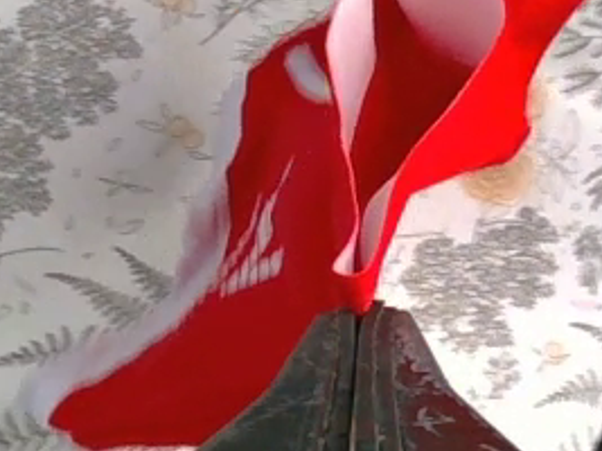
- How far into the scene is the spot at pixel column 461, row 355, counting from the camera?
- 42 cm.
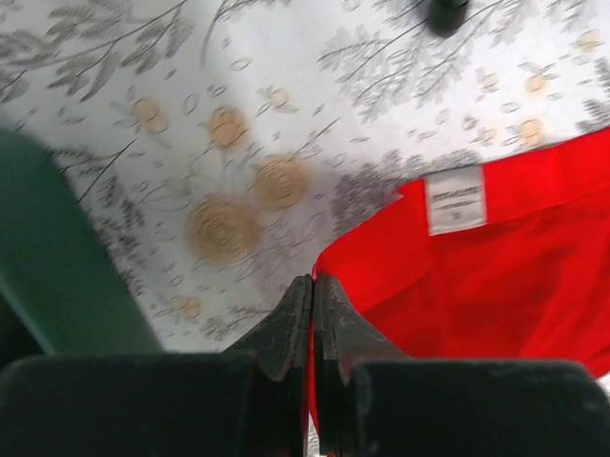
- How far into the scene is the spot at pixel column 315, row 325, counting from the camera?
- 10 cm.
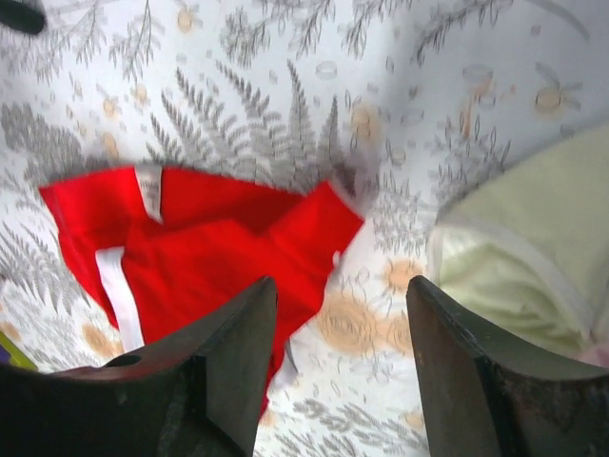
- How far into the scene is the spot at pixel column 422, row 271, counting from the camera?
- 21 cm.
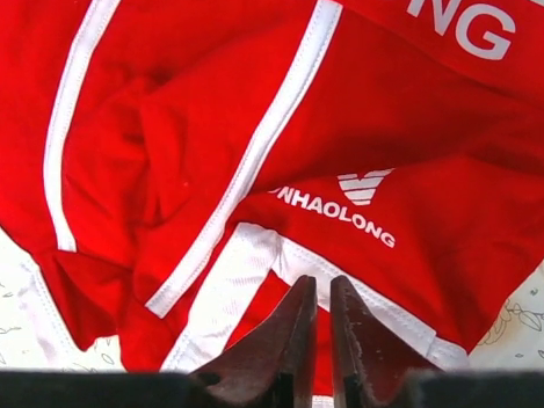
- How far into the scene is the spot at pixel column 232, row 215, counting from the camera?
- 20 cm.
